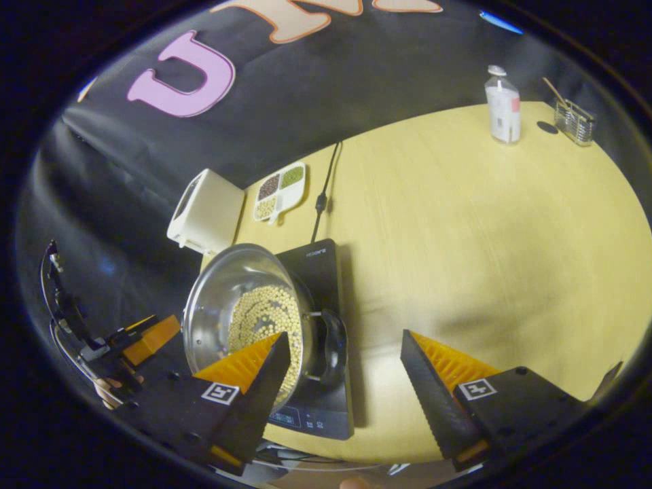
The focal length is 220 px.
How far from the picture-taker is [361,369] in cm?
15.8

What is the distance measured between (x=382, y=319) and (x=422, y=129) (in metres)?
0.281

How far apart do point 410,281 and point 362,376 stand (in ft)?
0.343

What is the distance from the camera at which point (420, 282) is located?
0.550 feet

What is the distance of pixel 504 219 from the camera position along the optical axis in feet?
0.476

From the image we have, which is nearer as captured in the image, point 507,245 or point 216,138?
point 507,245

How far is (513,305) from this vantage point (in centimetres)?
11.6

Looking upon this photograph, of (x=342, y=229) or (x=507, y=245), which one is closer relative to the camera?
(x=507, y=245)

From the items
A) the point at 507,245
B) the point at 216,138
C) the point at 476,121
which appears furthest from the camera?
the point at 216,138

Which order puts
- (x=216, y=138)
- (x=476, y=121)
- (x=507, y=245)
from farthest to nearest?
1. (x=216, y=138)
2. (x=476, y=121)
3. (x=507, y=245)

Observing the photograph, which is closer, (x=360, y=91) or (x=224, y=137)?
(x=360, y=91)

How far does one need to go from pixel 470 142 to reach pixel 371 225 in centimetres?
17.6

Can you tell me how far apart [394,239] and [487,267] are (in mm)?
91

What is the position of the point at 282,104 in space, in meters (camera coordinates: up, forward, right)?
(0.245, 0.270, -0.072)

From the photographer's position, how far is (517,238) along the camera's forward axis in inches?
5.23

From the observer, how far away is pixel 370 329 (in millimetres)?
172

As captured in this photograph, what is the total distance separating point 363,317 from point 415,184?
16.3cm

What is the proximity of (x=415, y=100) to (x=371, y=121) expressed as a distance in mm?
85

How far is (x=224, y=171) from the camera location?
1.289 feet

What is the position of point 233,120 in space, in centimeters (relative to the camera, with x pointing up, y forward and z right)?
(23.5, 28.7, -15.9)

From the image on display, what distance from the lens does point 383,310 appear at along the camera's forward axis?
0.174 metres

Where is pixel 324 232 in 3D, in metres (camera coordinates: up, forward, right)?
(0.015, 0.247, -0.001)

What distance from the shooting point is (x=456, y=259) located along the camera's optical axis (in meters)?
0.159
